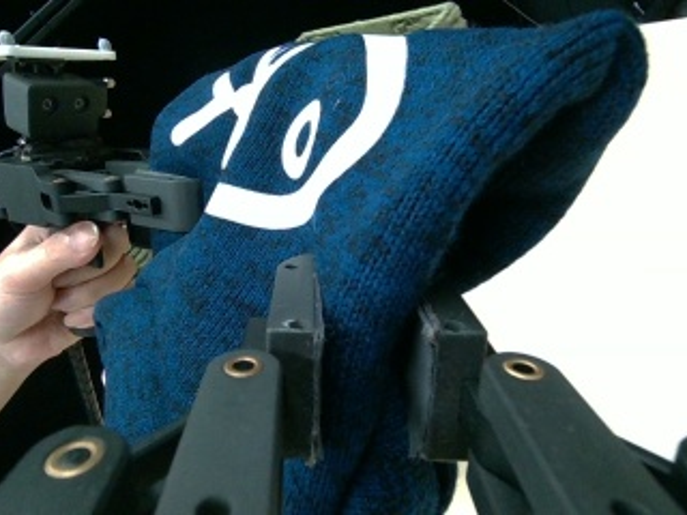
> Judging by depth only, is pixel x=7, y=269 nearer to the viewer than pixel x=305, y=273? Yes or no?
no
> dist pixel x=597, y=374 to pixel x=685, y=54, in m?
approximately 0.278 m
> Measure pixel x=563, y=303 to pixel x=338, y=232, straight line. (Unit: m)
approximately 0.259 m
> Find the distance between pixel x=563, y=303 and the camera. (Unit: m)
approximately 0.308 m
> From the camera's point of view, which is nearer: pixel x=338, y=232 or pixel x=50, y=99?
pixel x=338, y=232
